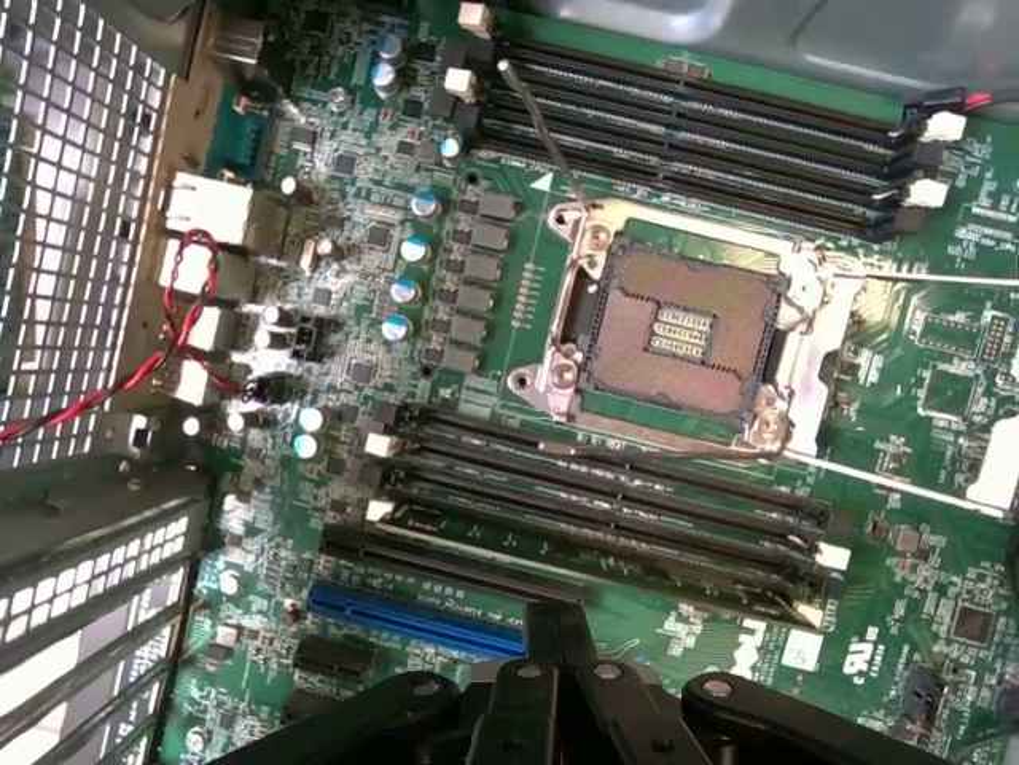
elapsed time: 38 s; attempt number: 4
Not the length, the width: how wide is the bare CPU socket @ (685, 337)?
around 5.8cm
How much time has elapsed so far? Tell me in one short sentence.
So far, 38 seconds have elapsed.
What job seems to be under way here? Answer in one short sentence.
A robot gripper seems to be working on the inside of a computer, perhaps to fit or remove parts.
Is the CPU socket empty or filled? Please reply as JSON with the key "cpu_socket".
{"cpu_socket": "empty"}
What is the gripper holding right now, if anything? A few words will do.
Nothing that can be seen
